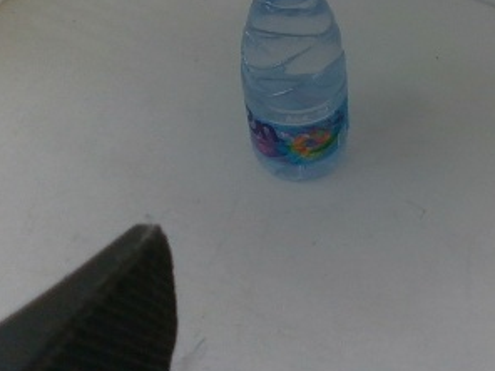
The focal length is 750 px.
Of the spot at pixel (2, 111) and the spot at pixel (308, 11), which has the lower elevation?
The spot at pixel (2, 111).
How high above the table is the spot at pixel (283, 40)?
Roughly 12.1 cm.
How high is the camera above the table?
Roughly 40.5 cm.
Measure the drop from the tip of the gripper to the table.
Roughly 29.8 cm.
